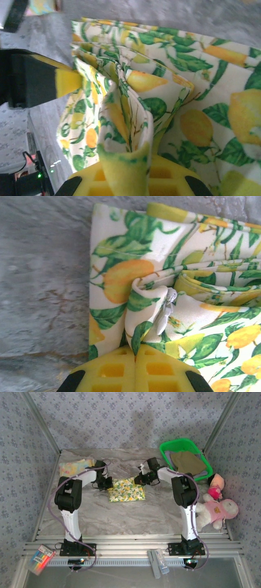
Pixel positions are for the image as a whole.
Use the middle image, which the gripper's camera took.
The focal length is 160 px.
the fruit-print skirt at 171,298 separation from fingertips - 4.1 centimetres
